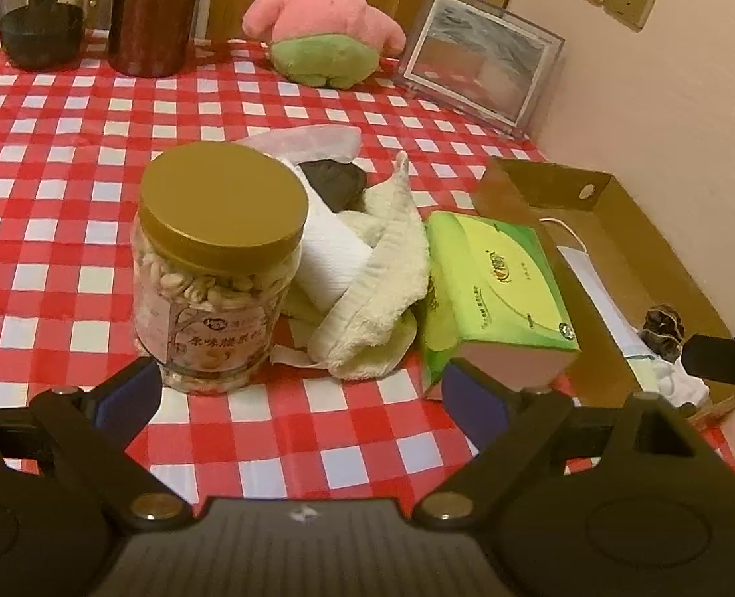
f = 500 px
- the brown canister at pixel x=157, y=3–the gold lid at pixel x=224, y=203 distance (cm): 42.7
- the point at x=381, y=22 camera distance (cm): 62.3
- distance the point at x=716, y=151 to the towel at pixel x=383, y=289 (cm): 43.2
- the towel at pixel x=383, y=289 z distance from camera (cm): 34.6
